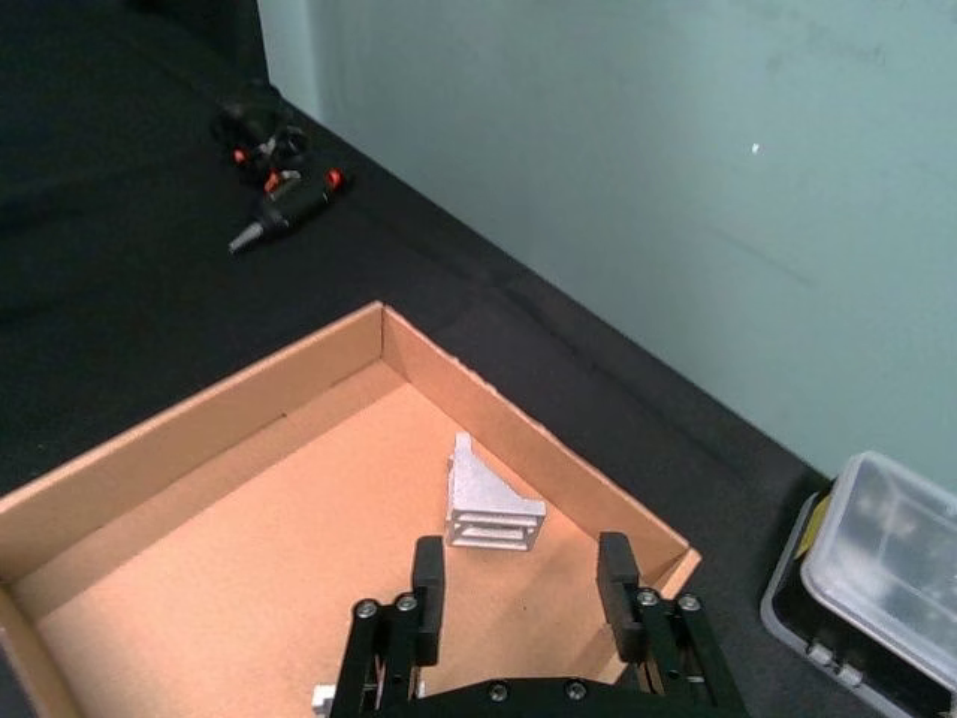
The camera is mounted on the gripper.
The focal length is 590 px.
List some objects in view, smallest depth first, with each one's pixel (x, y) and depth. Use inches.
clear plastic container: [882, 557], 9.6 in
silver metal corner bracket: [483, 510], 9.8 in
brown cardboard box: [213, 557], 9.8 in

